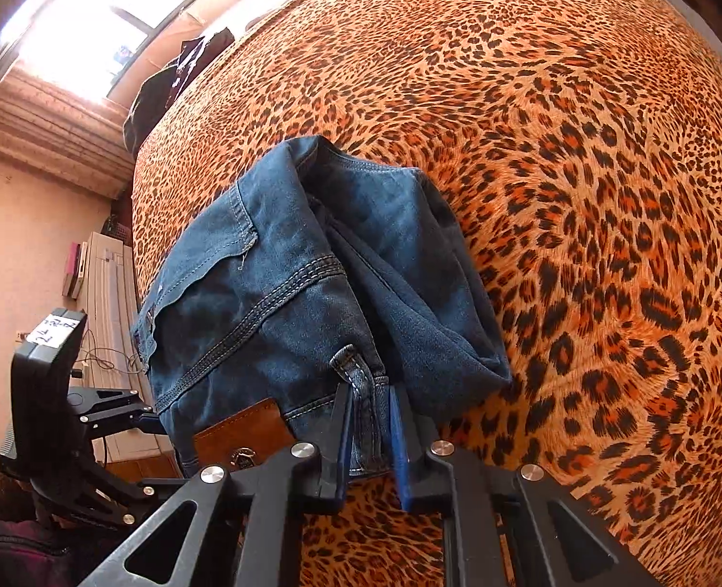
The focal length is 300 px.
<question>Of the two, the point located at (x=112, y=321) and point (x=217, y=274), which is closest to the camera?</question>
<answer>point (x=217, y=274)</answer>
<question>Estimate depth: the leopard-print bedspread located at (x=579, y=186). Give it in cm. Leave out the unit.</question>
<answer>13.5</answer>
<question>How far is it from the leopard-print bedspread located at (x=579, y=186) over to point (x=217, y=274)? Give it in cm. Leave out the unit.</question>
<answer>22.2</answer>
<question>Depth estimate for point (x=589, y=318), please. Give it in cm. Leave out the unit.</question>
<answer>12.2</answer>
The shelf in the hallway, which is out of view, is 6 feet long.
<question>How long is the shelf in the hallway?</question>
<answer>The shelf in the hallway is 6 feet long.</answer>
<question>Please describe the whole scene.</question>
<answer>A crumpled blue denim garment with a brown patch lies on a leopard-print cover, with the dark jaws of a gripper at its near edge. Off to the left are a pale piece of furniture, a light-coloured wall and some curtain-like fabric. A bright window is at the top left, and some dark items rest on the far edge of the cover.</answer>
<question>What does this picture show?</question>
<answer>It shows a black gripper at the edge of a folded blue denim garment on a leopard-print cover.</answer>
